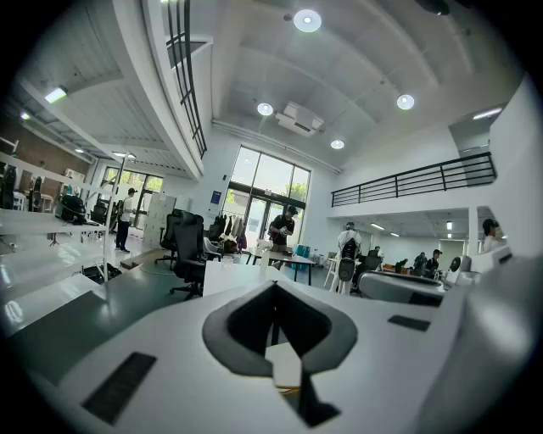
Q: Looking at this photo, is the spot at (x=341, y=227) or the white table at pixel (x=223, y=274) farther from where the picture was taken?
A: the spot at (x=341, y=227)
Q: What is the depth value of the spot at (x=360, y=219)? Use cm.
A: 496.7 centimeters
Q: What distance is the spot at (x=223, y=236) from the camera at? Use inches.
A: 170.8 inches
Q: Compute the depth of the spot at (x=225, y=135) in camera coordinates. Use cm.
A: 455.5 centimeters
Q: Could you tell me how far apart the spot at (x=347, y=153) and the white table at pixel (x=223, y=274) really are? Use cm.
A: 693.0 centimeters
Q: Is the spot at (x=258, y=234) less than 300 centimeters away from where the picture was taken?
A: nope
